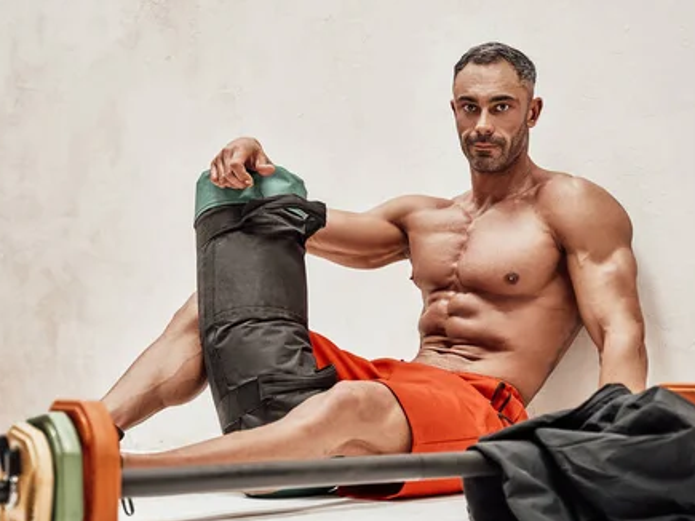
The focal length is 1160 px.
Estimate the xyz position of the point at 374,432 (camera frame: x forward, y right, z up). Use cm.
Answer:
(251, 6, -37)

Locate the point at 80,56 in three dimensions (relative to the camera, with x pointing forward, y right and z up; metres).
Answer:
(4.66, -1.07, 0.82)

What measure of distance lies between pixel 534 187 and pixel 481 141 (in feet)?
0.67

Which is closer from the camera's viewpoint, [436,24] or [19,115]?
[436,24]

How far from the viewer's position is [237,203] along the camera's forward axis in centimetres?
293

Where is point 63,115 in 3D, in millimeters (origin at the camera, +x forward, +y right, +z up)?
(4713, -1152, 586)

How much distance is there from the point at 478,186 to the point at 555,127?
0.31m

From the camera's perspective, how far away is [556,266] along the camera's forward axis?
3.04 meters

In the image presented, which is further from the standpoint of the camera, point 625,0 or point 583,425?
point 625,0

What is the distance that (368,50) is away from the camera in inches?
150

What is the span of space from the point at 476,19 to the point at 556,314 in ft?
3.31

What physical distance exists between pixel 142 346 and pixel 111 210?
557 millimetres

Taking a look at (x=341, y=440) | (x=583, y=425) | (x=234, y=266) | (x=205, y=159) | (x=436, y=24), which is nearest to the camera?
(x=583, y=425)

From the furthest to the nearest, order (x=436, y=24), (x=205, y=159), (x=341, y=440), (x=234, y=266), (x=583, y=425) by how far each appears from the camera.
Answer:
(x=205, y=159) → (x=436, y=24) → (x=234, y=266) → (x=341, y=440) → (x=583, y=425)

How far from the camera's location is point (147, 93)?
14.5 ft

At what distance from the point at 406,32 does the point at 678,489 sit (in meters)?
2.13

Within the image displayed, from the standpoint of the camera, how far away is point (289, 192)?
296 cm

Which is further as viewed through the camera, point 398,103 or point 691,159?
point 398,103

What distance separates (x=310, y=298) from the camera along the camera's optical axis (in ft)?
13.0

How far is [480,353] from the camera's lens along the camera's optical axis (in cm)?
308

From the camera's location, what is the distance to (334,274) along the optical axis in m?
3.91

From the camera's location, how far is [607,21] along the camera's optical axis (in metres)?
3.23

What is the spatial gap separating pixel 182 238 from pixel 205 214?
1385mm
